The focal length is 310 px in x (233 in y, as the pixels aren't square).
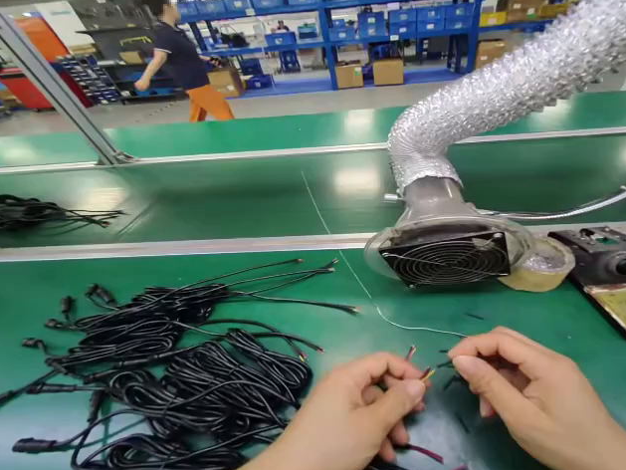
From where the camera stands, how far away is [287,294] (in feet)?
1.417

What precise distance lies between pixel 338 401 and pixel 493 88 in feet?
1.227

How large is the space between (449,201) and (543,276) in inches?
6.08

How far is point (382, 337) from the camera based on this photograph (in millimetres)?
363

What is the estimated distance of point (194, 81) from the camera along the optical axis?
2278mm

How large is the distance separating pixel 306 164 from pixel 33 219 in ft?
2.018

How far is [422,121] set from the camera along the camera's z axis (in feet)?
1.116

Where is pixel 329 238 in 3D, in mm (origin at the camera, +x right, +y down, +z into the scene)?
(27, 7, 509)

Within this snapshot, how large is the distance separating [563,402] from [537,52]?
349 mm

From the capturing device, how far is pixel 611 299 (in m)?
0.326

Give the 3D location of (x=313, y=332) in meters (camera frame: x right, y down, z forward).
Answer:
(0.003, 0.146, 0.386)

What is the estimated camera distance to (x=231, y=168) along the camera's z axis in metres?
0.833

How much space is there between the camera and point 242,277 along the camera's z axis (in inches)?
18.13

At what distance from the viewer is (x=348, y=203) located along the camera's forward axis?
0.951 meters

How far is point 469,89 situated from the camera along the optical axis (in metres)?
0.279

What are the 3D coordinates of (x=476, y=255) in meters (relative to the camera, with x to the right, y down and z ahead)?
(0.167, 0.028, 0.307)
